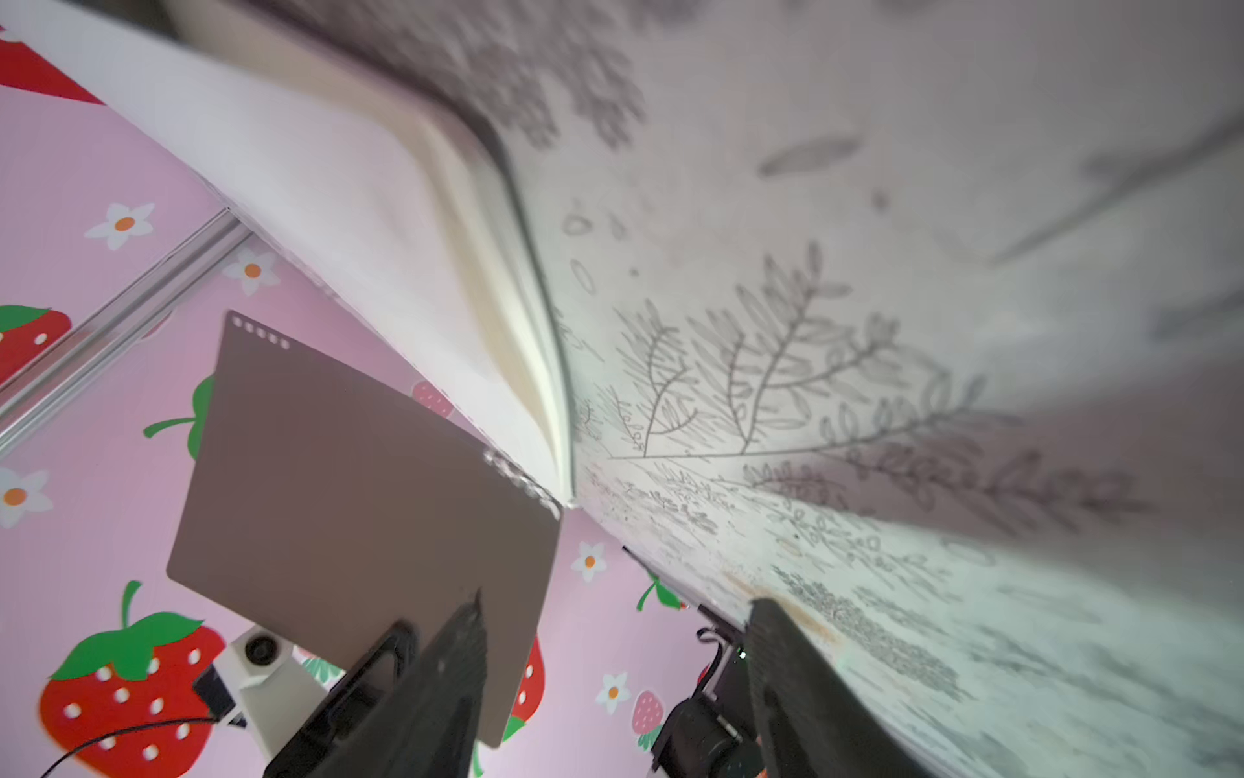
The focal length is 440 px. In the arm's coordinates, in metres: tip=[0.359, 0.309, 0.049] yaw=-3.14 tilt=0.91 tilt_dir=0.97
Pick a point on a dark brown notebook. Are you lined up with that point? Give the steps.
Dark brown notebook: pixel (352, 517)
Going straight down, the gripper lands at: (720, 467)
Gap right in the picture ≈ -0.157 m
Gap up in the picture ≈ -0.166 m
Picture right, in the arm's axes = (cos(yaw), sin(yaw)) = (cos(-3.14), sin(-3.14)) = (-1.000, -0.002)
Picture up, in the arm's axes = (-sin(yaw), cos(yaw)) = (0.002, -1.000)
Move = gap right × picture right + gap up × picture up = -0.157 × (-1.000, -0.002) + (-0.166) × (0.002, -1.000) = (0.157, 0.166) m
Goal = tip + move = (0.359, 0.309) + (0.157, 0.166) = (0.516, 0.475) m
Length of the move = √(0.157² + 0.166²) = 0.228 m
Lined up (within 0.02 m)? 0.228 ≥ 0.02, so no
